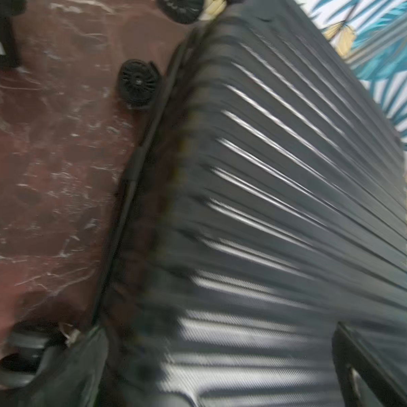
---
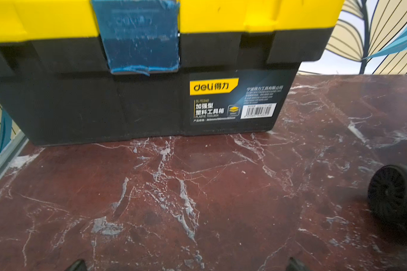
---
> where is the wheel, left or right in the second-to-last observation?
left
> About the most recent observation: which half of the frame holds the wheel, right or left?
right
